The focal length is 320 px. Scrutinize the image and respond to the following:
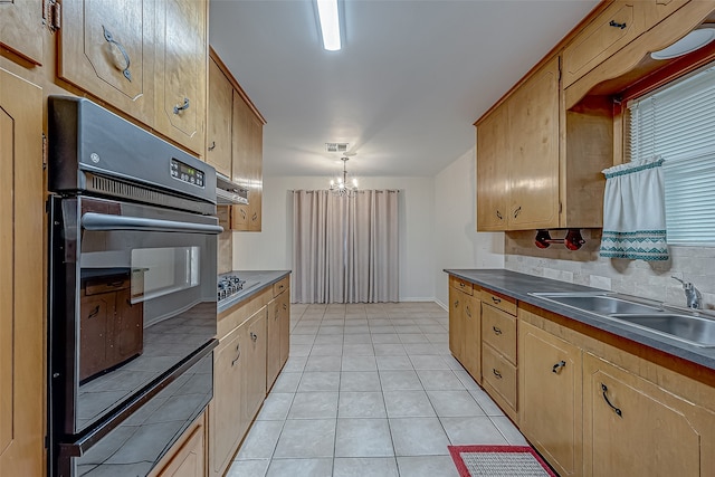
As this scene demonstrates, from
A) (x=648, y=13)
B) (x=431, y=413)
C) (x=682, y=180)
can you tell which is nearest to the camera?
(x=648, y=13)

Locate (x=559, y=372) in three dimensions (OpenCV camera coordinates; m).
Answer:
(1.04, 0.69, 1.63)

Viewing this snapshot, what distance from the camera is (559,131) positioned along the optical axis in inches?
82.6

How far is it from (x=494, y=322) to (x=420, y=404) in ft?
2.79

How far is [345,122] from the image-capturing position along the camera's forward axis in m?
3.31

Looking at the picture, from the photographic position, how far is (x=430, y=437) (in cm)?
205

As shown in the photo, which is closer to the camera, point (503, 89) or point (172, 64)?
point (172, 64)

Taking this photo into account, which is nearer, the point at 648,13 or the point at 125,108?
the point at 125,108

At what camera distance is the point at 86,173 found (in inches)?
25.7

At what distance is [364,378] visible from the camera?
2916 mm

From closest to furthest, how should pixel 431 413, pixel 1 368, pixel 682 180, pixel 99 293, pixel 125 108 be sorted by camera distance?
1. pixel 1 368
2. pixel 99 293
3. pixel 125 108
4. pixel 682 180
5. pixel 431 413

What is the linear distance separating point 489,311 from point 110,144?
2.48m

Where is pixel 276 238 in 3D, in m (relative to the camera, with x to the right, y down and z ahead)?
(-1.60, 0.00, 6.27)

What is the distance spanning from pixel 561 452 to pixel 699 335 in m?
0.84

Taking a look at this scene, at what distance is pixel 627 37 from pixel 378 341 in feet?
11.4

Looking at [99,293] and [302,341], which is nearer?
[99,293]

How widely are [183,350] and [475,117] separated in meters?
3.24

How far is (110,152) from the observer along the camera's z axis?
0.71 m

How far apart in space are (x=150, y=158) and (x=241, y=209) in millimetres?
1990

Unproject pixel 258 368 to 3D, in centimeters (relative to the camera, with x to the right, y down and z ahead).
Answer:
(-69, 91, 222)

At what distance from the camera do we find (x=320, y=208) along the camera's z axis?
614 centimetres

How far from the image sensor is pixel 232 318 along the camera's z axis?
1.73 metres

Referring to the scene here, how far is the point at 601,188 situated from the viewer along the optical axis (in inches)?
81.4
